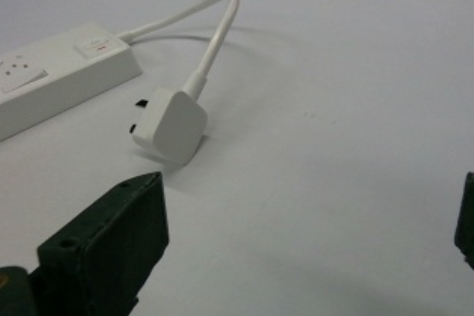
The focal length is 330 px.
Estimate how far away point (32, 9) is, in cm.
42.4
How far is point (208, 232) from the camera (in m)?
0.159
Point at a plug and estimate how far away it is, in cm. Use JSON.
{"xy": [167, 131], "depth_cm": 17.5}
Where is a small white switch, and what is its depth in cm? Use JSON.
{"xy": [33, 74], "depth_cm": 23.7}
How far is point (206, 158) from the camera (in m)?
0.195
